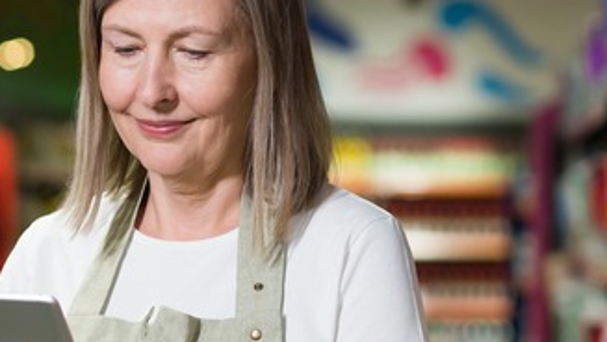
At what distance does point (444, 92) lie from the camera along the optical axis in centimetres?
1364

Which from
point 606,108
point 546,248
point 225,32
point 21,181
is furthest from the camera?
point 21,181

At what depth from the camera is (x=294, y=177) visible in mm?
2145

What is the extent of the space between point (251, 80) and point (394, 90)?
37.8 ft

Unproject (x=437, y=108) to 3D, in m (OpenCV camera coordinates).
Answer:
(0.97, -0.45, 13.70)

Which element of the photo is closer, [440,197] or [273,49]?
[273,49]

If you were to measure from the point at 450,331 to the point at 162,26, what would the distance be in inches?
469

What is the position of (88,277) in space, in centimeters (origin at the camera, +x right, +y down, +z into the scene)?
(-26, 13, 220)

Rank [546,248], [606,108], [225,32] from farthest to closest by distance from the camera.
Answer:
[546,248] → [606,108] → [225,32]

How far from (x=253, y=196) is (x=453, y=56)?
1146cm

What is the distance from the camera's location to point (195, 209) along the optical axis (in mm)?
2215

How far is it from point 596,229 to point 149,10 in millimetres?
3167

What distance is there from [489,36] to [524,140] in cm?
97

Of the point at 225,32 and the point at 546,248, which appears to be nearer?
the point at 225,32

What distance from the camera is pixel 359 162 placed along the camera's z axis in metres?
13.8

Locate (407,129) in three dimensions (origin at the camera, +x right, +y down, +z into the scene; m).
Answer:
(0.79, -0.32, 14.21)

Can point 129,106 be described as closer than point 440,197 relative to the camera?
Yes

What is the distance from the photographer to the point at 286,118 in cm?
215

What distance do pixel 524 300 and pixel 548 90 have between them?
3090mm

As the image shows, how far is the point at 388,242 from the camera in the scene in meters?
2.12

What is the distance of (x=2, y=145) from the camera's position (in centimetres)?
966

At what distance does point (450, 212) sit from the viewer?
551 inches

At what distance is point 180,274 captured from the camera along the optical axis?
2192mm
